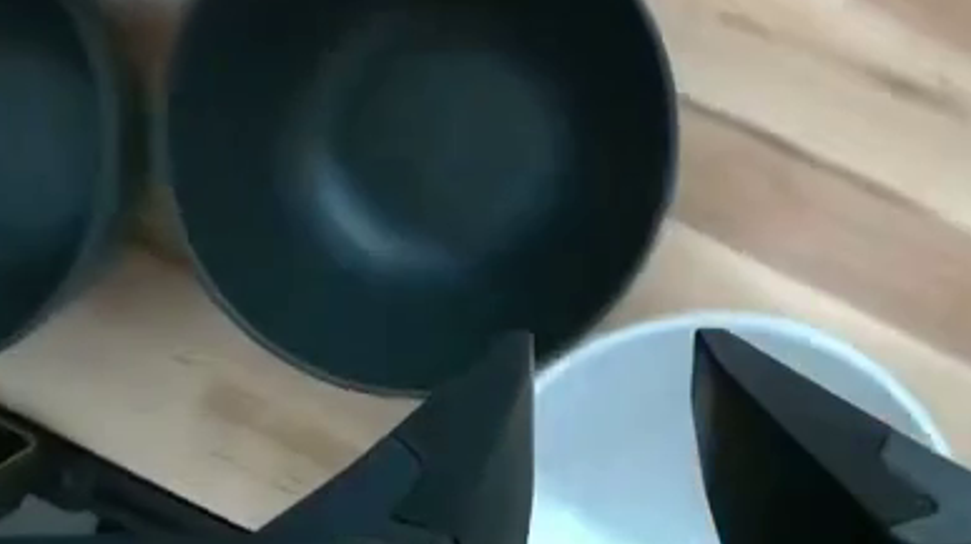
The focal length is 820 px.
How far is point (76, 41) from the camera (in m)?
0.28
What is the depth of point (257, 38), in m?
0.26
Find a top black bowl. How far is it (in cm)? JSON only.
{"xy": [420, 134], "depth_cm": 30.0}
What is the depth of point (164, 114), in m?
0.23
